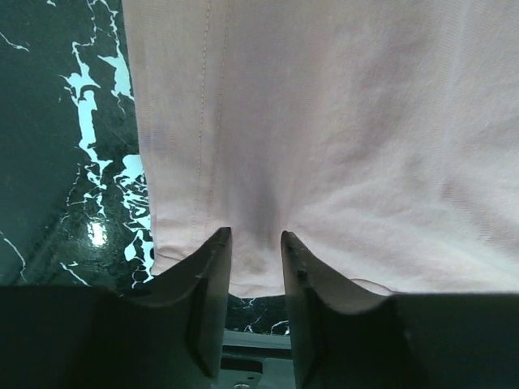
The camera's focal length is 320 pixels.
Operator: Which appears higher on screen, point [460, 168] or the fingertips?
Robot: point [460, 168]
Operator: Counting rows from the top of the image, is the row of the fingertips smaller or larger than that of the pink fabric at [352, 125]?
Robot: larger
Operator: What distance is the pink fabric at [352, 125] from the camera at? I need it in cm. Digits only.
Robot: 12.8
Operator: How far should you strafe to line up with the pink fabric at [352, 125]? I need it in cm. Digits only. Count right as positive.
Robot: +3.9
